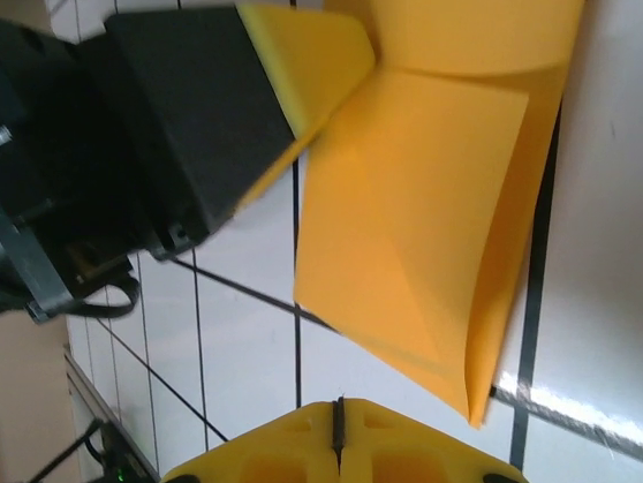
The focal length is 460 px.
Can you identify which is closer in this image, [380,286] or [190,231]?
[190,231]

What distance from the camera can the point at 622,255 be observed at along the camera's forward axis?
0.098m

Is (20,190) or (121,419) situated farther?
(121,419)

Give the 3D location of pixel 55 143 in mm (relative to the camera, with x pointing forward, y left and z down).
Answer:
(111, 64, -24)

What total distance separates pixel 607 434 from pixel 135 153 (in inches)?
5.47

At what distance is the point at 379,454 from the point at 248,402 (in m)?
0.185

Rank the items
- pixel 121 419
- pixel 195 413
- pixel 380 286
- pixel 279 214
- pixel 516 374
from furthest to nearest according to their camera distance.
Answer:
pixel 121 419 > pixel 195 413 > pixel 279 214 > pixel 380 286 > pixel 516 374

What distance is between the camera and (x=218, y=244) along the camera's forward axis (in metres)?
0.243

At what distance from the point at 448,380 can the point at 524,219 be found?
5.5cm

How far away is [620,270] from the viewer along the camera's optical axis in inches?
3.87

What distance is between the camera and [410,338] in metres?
0.147

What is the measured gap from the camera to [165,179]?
12.5 centimetres

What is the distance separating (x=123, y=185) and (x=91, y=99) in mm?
24

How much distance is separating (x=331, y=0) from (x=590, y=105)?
95 mm

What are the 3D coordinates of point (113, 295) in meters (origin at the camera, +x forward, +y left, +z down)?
(0.413, 0.189, 0.049)

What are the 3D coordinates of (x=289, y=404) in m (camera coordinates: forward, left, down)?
(0.208, 0.015, 0.075)

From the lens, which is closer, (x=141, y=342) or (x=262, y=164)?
(x=262, y=164)

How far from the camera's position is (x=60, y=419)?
26.05 inches

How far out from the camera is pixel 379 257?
0.154 m

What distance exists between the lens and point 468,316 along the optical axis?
0.129 meters

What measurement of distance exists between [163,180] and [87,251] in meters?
0.027

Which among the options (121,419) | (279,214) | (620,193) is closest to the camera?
(620,193)

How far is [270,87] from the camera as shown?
0.118 metres
